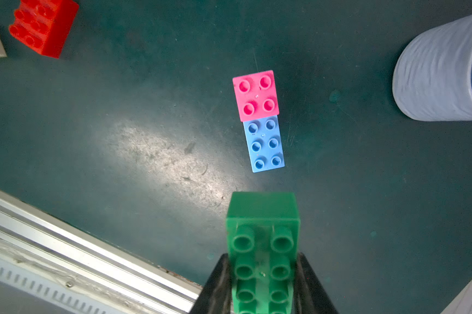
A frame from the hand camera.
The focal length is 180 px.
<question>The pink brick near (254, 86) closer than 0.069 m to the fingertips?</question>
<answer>no</answer>
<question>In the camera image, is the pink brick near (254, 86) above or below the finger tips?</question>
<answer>above</answer>
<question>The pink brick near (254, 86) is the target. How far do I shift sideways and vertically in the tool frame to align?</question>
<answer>0.002 m to the left / 0.072 m up</answer>
